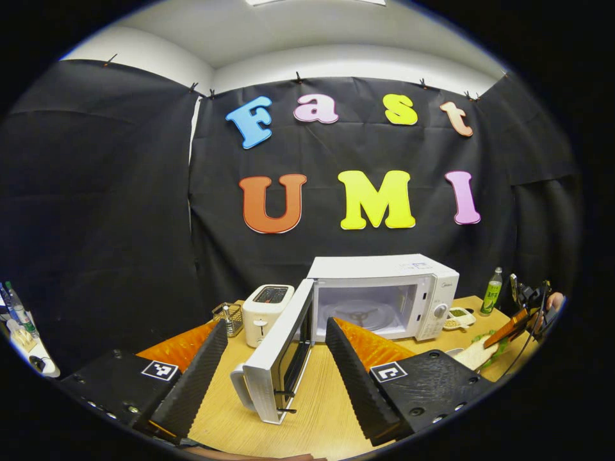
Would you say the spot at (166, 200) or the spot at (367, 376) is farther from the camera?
spot at (166, 200)

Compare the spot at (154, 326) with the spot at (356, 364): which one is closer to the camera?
spot at (356, 364)

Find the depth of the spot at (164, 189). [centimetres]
71.3

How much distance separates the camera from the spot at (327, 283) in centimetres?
44.7

